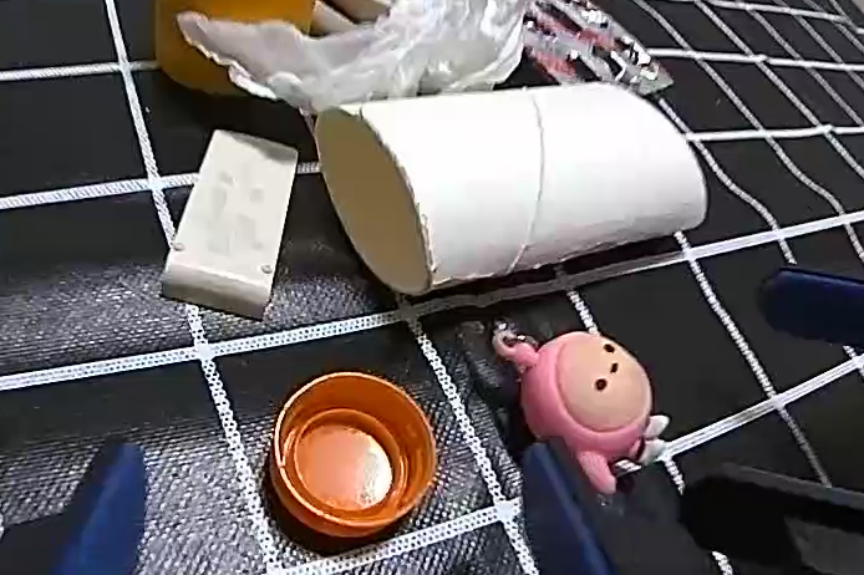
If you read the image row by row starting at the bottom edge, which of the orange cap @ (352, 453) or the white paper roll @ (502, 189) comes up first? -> the orange cap
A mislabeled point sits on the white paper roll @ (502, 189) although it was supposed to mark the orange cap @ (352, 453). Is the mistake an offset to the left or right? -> right
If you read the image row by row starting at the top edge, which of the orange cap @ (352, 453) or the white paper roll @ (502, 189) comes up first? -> the white paper roll
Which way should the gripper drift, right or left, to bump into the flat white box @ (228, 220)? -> left
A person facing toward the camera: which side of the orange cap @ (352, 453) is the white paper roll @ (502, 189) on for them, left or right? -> left
